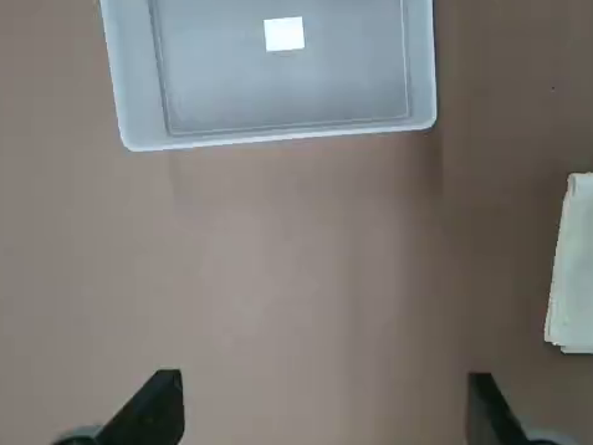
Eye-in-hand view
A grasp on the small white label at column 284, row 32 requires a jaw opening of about 47 millimeters.
